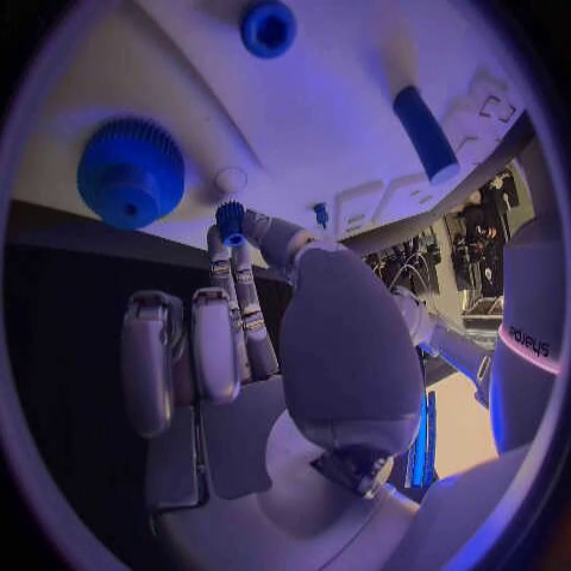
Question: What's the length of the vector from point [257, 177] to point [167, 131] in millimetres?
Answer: 65

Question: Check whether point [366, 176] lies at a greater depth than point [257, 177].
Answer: Yep

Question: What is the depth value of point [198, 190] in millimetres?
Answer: 96

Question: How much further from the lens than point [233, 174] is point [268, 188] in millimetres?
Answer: 24

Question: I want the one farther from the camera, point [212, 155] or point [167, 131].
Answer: point [212, 155]

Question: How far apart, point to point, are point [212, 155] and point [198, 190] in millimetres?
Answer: 30

